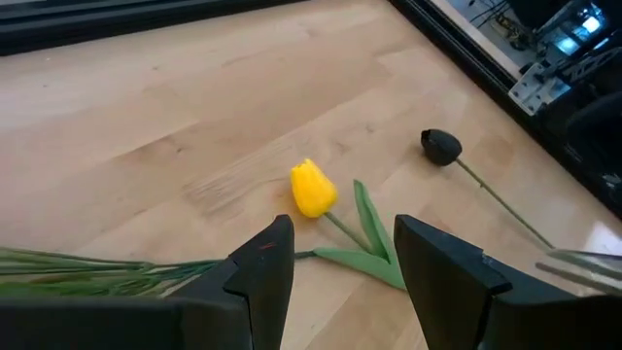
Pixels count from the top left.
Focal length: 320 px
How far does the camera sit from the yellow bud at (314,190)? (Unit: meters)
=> 0.245 m
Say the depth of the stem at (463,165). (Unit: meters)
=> 0.380 m
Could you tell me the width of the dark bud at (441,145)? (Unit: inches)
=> 1.6 in
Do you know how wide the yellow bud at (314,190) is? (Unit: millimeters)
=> 30 mm
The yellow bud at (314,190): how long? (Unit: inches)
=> 1.7 in
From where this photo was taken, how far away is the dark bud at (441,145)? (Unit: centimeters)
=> 33.7 cm
